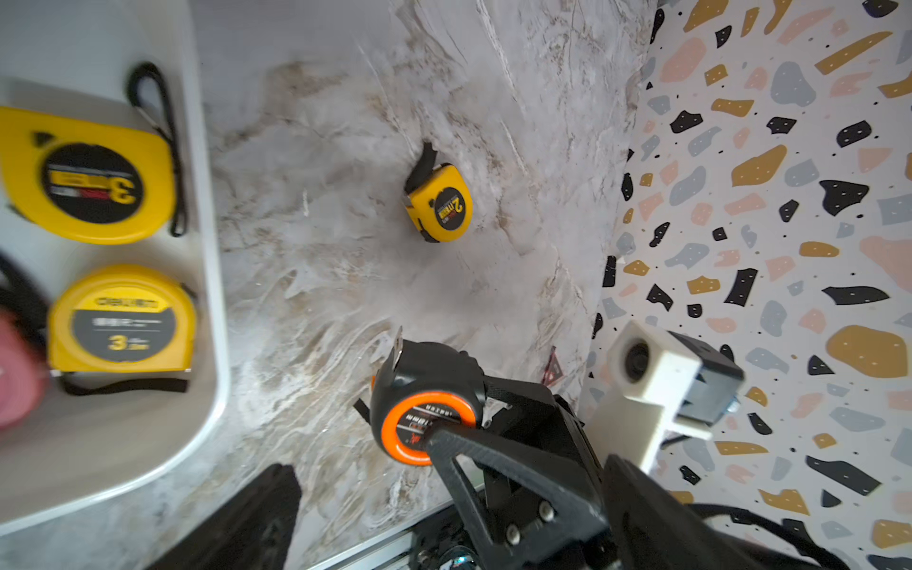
**What's the fingertip-to-target distance if the target is the orange tape seen at (422, 390) in cm?**
4.7 centimeters

